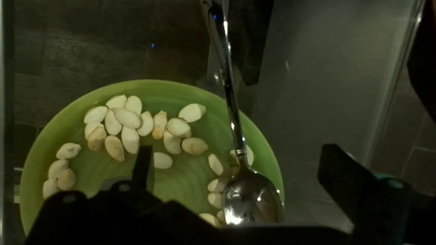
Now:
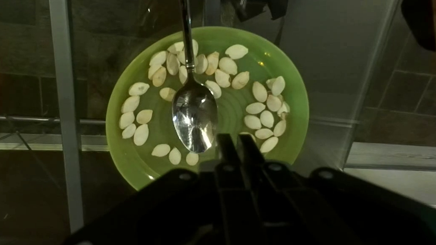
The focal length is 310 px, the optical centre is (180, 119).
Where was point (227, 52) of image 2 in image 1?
[181, 113]
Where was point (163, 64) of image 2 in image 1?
[102, 122]
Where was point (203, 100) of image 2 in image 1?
moved
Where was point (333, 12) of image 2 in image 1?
[316, 74]
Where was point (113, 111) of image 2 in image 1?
[30, 174]
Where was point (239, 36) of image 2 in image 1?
[195, 95]
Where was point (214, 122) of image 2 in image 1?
hidden
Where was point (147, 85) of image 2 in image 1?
[78, 147]
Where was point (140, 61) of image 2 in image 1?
[69, 116]
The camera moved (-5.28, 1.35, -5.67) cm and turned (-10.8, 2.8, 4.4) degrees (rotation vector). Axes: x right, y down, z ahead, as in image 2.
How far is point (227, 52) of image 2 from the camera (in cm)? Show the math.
Match in image 1: (181, 113)
Lens distortion: small
With the camera's turn undone = (181, 113) rotated by (10.8, -2.8, -4.4) degrees = (163, 54)
Parallax in x = 163 − 227 = -64 px
Pixels from centre = 163 − 180 = -17 px
Depth = (focal length × move right − pixels from centre × move ahead) / parallax = (310 × (-5.28) − (-17) × (-5.67)) / (-64) = (-1636.8 − 96.39) / (-64) = -1733.19 / (-64) = 27.1 cm
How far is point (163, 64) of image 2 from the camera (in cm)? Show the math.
Match in image 1: (102, 122)
Lens distortion: small
With the camera's turn undone = (102, 122) rotated by (10.8, -2.8, -4.4) degrees = (83, 69)
Parallax in x = 83 − 163 = -80 px
Pixels from centre = 83 − 180 = -97 px
Depth = (focal length × move right − pixels from centre × move ahead) / parallax = (310 × (-5.28) − (-97) × (-5.67)) / (-80) = (-1636.8 − 549.99) / (-80) = -2186.79 / (-80) = 27.3 cm
